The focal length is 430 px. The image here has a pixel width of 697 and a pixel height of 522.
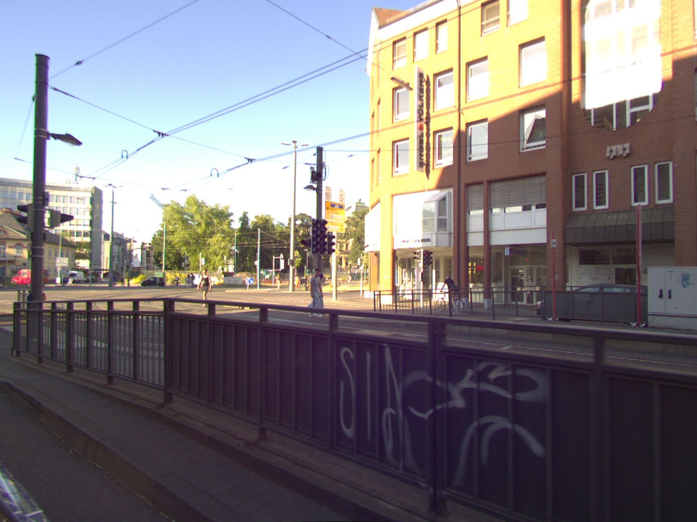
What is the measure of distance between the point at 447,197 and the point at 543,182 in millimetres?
4991

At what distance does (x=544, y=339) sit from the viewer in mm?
9944

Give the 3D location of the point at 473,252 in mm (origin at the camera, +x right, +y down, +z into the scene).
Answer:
(7713, -483, 26965)

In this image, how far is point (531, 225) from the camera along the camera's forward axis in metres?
21.5

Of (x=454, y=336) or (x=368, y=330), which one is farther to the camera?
(x=368, y=330)

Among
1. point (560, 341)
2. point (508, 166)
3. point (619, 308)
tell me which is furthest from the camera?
point (508, 166)

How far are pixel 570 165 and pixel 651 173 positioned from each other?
329cm

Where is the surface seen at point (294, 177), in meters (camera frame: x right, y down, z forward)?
(-5.37, -8.03, 42.81)

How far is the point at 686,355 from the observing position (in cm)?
828

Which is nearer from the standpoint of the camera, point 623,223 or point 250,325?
point 250,325

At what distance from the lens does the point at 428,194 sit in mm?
25290

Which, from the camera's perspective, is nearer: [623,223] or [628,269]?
[623,223]

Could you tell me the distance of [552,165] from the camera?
20613 mm

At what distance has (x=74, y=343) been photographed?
9.51 meters

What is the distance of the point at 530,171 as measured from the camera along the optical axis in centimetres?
2128

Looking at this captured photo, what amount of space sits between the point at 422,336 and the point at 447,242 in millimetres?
13471

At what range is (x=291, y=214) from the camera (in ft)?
139

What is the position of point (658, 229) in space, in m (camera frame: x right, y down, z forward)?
(12.75, -1.25, 18.07)

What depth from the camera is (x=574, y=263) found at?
899 inches

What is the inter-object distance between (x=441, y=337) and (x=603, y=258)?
16243 mm

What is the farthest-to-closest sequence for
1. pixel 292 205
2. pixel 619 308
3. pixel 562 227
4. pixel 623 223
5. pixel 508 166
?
1. pixel 292 205
2. pixel 508 166
3. pixel 562 227
4. pixel 623 223
5. pixel 619 308

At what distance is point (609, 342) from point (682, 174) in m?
12.5

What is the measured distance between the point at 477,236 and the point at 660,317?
44.2 feet
